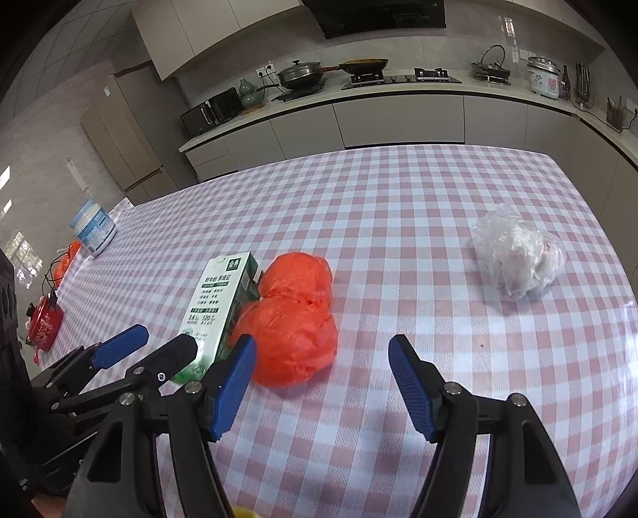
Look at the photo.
| the carton at (215, 295) depth from viewpoint (centimeters) | 19.9 |
| farther one between the red bag at (295, 318) and point (251, 78) | point (251, 78) |
| point (438, 121) range from camera (centimeters) | 110.0 |
| point (403, 83) distance from viewpoint (centimeters) | 102.5 |
